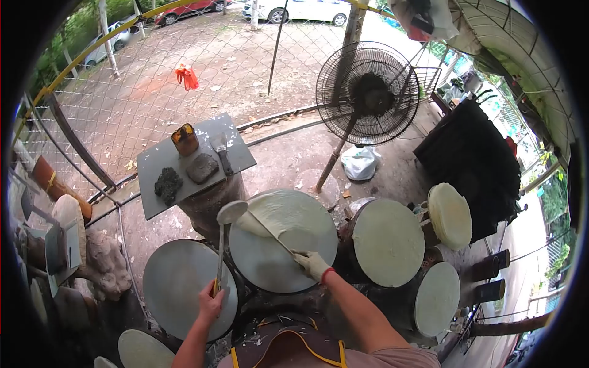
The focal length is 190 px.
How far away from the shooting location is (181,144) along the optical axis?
1.900 feet

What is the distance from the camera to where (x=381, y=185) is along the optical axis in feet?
6.224

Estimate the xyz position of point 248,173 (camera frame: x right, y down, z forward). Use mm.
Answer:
(-438, -125, 1693)

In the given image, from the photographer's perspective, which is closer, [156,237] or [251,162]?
[251,162]

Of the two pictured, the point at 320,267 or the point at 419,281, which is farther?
the point at 419,281

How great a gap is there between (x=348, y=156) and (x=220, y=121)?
4.592ft

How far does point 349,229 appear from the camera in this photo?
0.743 meters

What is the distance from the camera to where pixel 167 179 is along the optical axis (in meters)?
0.551

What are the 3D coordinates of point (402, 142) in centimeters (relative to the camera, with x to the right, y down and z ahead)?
(154.0, -64.8, 236.8)

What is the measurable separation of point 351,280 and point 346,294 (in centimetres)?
45.9

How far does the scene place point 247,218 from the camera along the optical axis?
0.622 meters

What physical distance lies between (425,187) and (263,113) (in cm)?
239.2

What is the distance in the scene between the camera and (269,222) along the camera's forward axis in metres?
0.658

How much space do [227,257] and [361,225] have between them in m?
0.539

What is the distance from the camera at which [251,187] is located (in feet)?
5.352

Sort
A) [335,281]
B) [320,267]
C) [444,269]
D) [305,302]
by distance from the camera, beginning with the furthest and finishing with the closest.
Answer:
[305,302], [444,269], [320,267], [335,281]

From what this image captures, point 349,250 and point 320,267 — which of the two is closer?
point 320,267

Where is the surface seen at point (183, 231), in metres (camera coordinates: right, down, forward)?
(-0.929, 0.368, 1.330)

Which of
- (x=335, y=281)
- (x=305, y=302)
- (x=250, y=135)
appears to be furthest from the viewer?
(x=250, y=135)

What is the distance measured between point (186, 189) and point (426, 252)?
5.471 ft

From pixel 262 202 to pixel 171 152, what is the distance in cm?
42.7

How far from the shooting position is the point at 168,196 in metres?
0.540

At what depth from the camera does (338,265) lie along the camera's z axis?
2.683 ft
